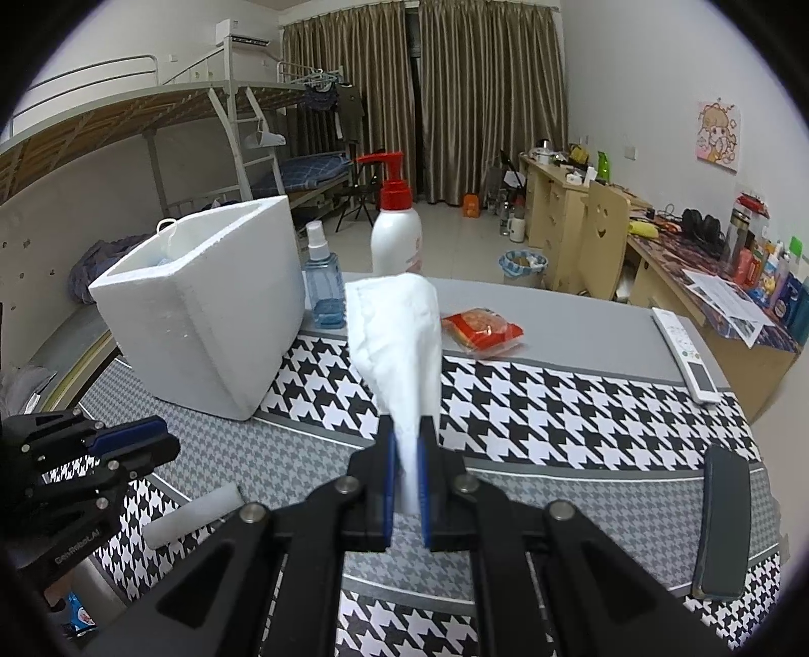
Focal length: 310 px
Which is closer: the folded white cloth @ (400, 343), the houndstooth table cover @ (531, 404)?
folded white cloth
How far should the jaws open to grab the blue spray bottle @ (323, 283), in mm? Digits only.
43
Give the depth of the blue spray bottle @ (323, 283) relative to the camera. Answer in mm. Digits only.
336
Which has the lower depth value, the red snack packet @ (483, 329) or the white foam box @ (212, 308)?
white foam box
